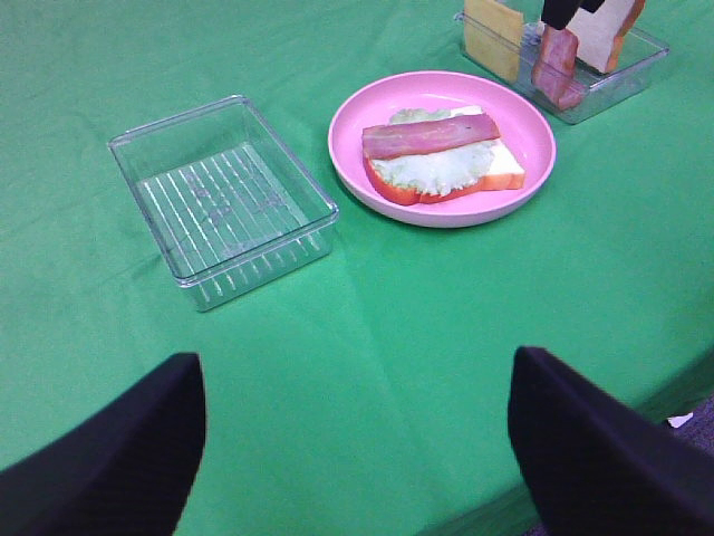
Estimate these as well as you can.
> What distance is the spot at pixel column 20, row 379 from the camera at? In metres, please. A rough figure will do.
About 0.39 metres from the camera.
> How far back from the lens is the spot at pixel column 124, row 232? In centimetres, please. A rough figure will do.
I'd say 48 centimetres.
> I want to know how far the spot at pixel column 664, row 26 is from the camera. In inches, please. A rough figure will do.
Around 28 inches.
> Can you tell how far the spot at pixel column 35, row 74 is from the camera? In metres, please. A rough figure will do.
I'd estimate 0.65 metres.
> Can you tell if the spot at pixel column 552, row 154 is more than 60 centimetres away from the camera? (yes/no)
No.
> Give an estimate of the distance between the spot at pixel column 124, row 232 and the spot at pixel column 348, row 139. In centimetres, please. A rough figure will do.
About 22 centimetres apart.
